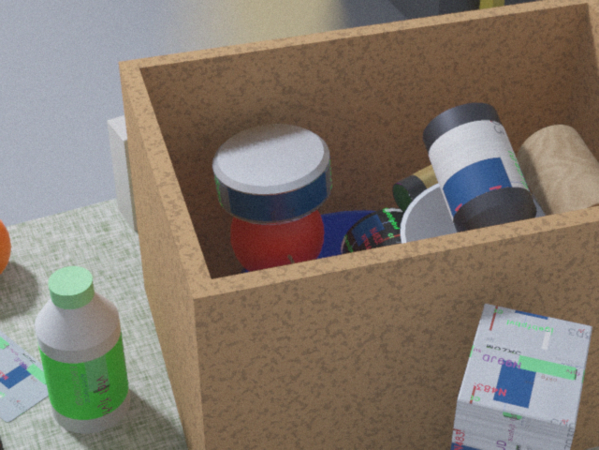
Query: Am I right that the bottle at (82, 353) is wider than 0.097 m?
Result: No
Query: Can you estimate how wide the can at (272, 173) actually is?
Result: Roughly 0.082 m
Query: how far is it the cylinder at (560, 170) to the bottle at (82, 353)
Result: Roughly 0.347 m
